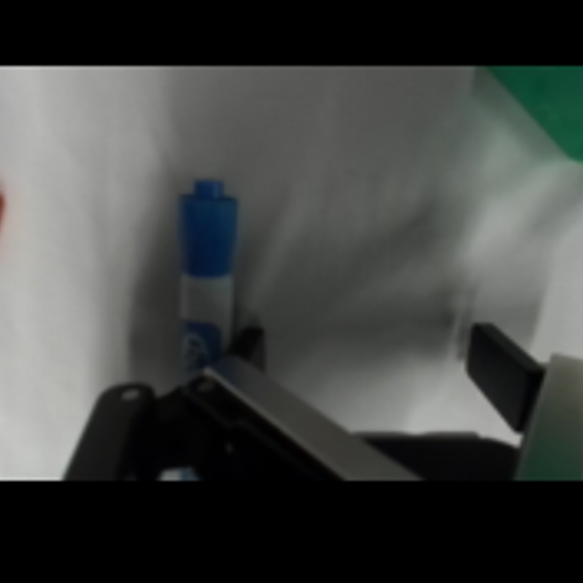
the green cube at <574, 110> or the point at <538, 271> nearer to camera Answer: Should be the green cube at <574, 110>.
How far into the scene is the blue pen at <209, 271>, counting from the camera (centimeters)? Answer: Close to 13.0 centimeters.
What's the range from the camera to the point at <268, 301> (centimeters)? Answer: Approximately 14.5 centimeters.
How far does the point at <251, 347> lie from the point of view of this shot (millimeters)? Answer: Estimated at 125 millimeters.
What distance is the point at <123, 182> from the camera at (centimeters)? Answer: 12.5 centimeters, roughly.
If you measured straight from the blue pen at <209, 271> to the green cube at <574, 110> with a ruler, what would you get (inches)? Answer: That's roughly 4.9 inches.
